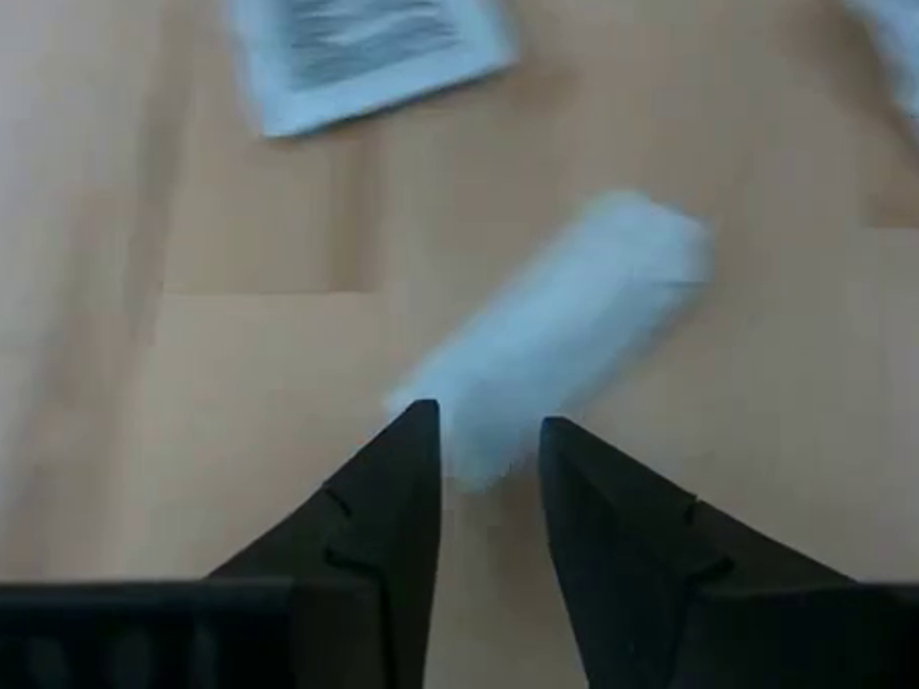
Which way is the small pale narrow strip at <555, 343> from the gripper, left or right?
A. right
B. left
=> A
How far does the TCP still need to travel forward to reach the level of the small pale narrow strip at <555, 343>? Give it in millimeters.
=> 13 mm.
